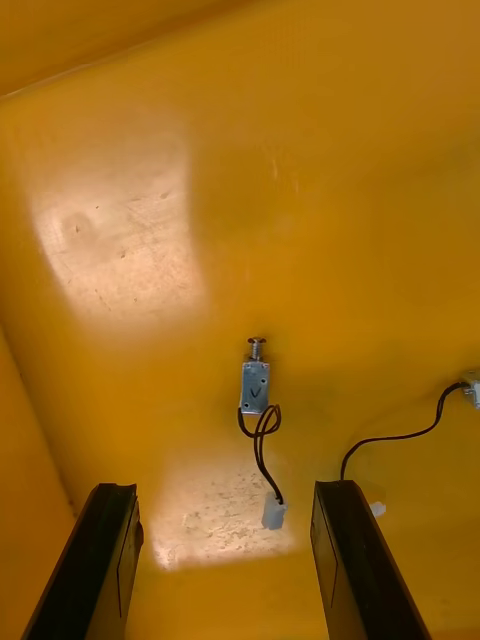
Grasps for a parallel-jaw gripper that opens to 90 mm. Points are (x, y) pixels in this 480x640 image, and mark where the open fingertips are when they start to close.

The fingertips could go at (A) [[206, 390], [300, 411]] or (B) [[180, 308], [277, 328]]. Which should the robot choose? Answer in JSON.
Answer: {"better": "A", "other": "slips"}

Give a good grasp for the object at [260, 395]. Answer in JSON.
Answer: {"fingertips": [[214, 376], [297, 386]]}

